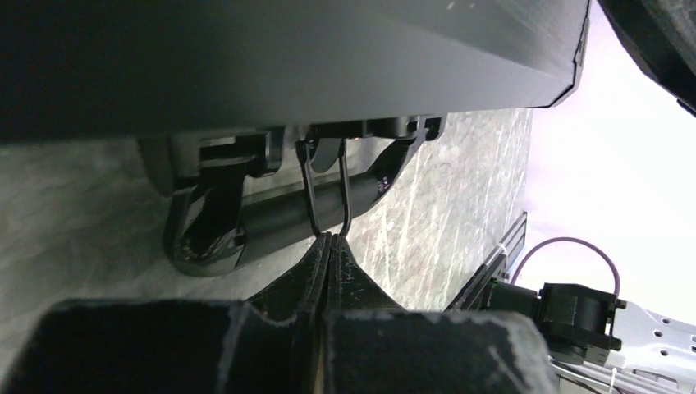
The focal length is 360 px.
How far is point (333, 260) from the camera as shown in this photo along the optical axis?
0.108 m

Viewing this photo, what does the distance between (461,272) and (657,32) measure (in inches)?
12.57

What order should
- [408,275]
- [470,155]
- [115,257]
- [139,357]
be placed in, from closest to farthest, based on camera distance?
[139,357] < [115,257] < [408,275] < [470,155]

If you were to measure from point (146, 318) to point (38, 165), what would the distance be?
0.089 m

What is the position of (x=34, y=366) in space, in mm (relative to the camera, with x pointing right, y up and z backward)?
(-27, -15, -31)

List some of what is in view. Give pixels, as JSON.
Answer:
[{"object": "thin wire clasp", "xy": [327, 194]}, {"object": "handle", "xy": [246, 222]}]

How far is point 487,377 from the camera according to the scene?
0.030 m

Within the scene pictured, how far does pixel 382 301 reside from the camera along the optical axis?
0.079m

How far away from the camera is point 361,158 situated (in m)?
0.215

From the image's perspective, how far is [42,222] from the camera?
95 mm

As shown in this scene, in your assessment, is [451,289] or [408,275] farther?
[451,289]

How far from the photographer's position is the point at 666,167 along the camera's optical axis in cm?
56.2

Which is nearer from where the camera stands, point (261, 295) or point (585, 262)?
point (261, 295)

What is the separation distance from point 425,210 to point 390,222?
0.198 ft

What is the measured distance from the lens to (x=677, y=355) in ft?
1.150

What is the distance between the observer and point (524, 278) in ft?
2.459

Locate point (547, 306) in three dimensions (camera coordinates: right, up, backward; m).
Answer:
(0.241, -0.129, -0.423)

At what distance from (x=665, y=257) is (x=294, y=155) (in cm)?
71.7
